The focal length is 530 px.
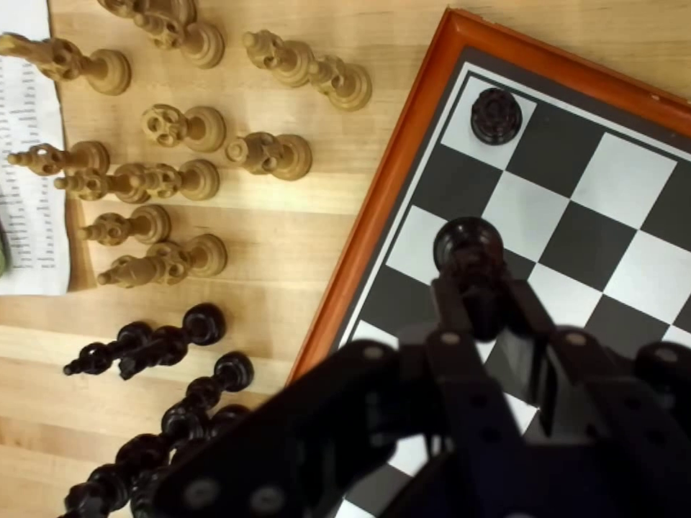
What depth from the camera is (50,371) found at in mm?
442

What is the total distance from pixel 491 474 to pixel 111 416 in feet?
1.37

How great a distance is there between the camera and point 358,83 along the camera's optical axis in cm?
31.8

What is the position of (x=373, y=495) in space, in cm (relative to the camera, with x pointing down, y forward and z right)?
(15.6, 34.8, 1.9)

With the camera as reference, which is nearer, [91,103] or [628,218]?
[628,218]

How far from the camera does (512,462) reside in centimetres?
7.7

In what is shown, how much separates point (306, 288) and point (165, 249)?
0.300 ft

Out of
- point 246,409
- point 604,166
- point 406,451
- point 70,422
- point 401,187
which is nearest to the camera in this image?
point 604,166

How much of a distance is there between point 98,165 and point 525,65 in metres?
0.29

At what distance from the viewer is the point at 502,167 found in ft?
0.96

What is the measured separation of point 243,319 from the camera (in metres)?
0.38

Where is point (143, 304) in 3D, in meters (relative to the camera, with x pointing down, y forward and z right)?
(0.034, 0.404, -0.148)

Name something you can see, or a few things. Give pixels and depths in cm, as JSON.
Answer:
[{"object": "black bishop", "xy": [467, 239], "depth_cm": 18.9}, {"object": "black rook", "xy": [495, 116], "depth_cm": 24.0}, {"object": "chessboard", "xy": [655, 277], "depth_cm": 27.6}]

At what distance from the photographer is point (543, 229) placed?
291mm

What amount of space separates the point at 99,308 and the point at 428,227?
0.864 feet

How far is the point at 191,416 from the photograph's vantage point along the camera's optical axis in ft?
1.30

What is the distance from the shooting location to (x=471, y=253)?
0.18m

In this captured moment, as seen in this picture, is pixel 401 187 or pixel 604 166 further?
pixel 401 187
